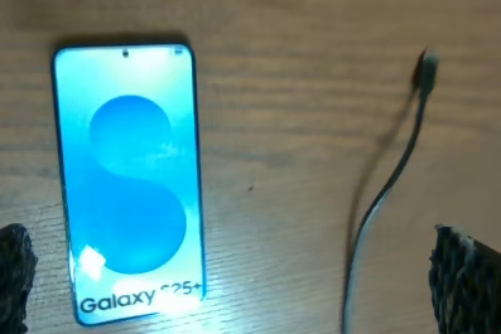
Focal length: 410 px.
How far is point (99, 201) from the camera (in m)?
0.22
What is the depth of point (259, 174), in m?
0.26
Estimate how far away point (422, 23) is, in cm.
28.3
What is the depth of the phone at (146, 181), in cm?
21.9
